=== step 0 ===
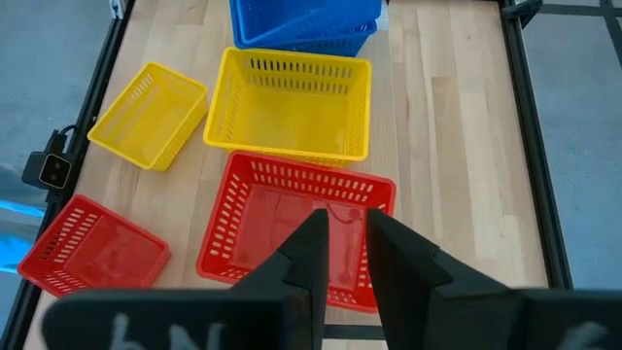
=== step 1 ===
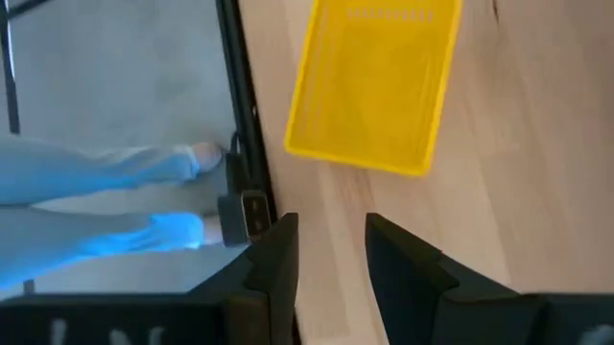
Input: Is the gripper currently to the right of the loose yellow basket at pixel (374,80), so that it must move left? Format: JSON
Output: {"result": false}
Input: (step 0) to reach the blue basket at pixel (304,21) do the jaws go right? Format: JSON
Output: {"result": false}
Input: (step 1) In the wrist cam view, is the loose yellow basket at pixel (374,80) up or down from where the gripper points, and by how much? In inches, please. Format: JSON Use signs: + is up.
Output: {"up_in": 1.3}
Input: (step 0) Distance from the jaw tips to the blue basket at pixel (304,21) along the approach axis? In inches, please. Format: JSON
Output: {"result_in": 10.7}
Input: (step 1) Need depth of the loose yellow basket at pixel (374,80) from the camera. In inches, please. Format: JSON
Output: {"result_in": 11.3}
